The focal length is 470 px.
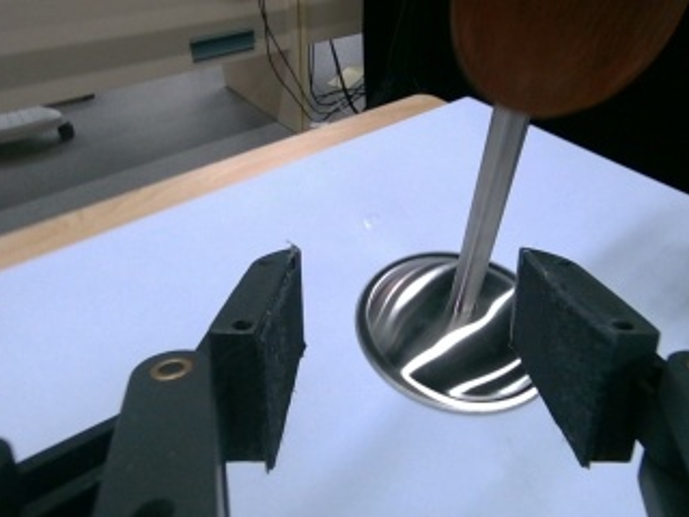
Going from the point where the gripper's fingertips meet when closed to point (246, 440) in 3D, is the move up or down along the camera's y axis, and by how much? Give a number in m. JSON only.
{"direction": "down", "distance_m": 0.022}

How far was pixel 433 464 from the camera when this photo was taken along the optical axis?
0.853 feet

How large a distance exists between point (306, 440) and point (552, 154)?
0.42 m

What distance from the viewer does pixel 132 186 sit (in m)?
1.45

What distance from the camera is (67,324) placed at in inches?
12.93

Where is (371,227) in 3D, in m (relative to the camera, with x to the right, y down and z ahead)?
(0.024, -0.028, 0.413)

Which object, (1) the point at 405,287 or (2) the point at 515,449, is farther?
(1) the point at 405,287

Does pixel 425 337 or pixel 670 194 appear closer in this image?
pixel 425 337

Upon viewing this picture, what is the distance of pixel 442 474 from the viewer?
0.838 feet

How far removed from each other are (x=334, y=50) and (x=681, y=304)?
5.368ft

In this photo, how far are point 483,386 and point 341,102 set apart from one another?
1.70 metres

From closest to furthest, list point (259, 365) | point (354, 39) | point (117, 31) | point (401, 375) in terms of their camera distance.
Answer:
point (259, 365) → point (401, 375) → point (117, 31) → point (354, 39)

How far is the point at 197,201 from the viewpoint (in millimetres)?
438

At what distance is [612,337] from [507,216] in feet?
1.25

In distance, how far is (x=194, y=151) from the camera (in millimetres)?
1607

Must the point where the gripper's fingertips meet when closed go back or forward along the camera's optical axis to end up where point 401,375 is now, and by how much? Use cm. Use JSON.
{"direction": "forward", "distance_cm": 18.4}

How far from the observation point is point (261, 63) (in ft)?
5.53

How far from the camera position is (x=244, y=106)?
6.146 ft

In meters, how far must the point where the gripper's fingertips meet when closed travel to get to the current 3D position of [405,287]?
0.24

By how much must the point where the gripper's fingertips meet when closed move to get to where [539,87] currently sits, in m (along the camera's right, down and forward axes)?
(0.070, -0.081, 0.084)

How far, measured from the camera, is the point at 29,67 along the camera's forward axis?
1.14 meters

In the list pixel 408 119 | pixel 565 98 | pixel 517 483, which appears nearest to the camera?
pixel 565 98

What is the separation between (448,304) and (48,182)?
152.2 centimetres

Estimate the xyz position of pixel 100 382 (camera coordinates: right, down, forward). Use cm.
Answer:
(-15.3, 7.7, 29.6)

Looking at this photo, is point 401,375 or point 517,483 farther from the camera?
point 401,375

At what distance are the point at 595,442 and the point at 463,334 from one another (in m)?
0.25

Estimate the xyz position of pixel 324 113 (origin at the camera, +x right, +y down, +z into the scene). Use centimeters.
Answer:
(-7.7, -55.2, 177.8)
